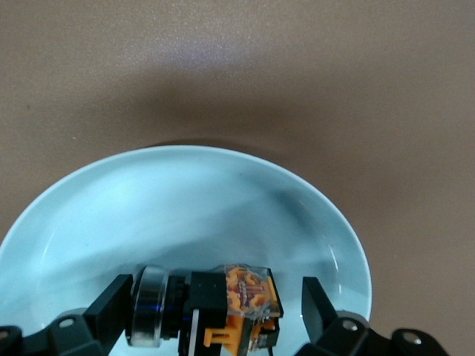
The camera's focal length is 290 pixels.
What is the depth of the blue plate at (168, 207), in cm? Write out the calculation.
Real size ≈ 16.2 cm
Edges: (9, 231), (366, 261)
Size in pixels = √((366 - 9)² + (261 - 231)²) = 358 px
Depth = focal length · real size / size in pixels = 290 · 16.2 / 358 = 13.1 cm
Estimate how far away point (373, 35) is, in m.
0.125
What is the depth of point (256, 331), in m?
0.129
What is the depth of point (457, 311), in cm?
17.9
